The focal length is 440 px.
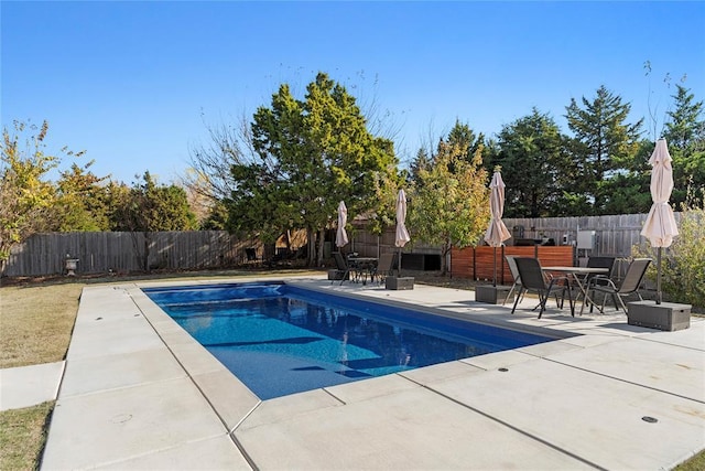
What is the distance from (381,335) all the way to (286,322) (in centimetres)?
211

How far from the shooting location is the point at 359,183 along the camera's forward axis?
687 inches

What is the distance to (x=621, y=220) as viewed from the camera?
11.8m

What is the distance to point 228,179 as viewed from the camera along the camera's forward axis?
64.7 feet

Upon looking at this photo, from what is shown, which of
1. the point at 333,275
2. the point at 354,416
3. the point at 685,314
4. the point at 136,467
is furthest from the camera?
the point at 333,275

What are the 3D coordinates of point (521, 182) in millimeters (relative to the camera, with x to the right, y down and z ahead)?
(8364, -2616, 21906)

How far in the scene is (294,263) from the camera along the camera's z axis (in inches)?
782

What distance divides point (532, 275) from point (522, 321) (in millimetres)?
802

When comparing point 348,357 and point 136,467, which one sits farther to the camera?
point 348,357

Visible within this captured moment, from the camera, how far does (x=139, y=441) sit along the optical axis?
2688mm

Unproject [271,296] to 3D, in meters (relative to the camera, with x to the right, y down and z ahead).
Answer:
(-2.22, 1.66, 12.12)

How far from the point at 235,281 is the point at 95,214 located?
12.1 metres

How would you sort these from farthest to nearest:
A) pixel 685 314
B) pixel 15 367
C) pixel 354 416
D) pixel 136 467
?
pixel 685 314, pixel 15 367, pixel 354 416, pixel 136 467

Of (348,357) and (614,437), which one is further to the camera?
(348,357)

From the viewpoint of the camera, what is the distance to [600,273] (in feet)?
23.3

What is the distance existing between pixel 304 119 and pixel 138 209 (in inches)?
299

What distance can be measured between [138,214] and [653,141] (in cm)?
2142

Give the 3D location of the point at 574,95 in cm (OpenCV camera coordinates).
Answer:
(1087, -685, 2169)

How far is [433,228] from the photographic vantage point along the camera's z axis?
1256 centimetres

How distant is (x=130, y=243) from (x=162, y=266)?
1.52m

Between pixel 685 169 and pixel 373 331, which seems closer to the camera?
pixel 373 331

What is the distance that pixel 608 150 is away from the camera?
20906 millimetres

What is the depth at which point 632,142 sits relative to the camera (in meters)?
20.8
